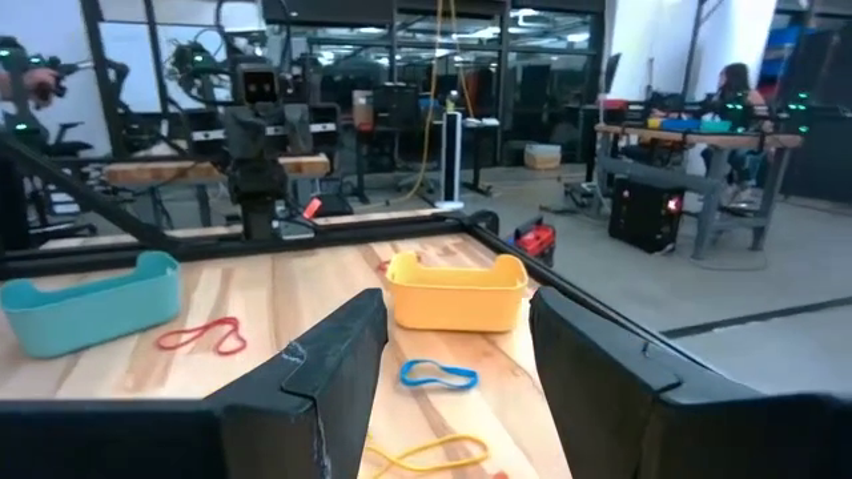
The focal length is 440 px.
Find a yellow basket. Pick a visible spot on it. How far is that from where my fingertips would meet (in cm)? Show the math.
Where the fingertips would meet: pixel (466, 309), depth ≈ 10.9 cm
Yellow basket: pixel (447, 298), depth ≈ 45.7 cm
Forward = object depth − fingertip depth = 45.7 − 10.9 = 34.8 cm
Right of the fingertips ≈ 1.4 cm
Down from the fingertips ≈ 4.8 cm
Distance = √(forward² + right² + down²) = √(34.8² + 1.4² + 4.8²) = 35.2 cm
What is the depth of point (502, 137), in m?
5.316
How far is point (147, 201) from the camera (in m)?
1.611
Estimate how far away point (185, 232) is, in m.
0.808
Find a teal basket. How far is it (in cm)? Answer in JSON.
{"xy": [72, 318], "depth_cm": 42.2}
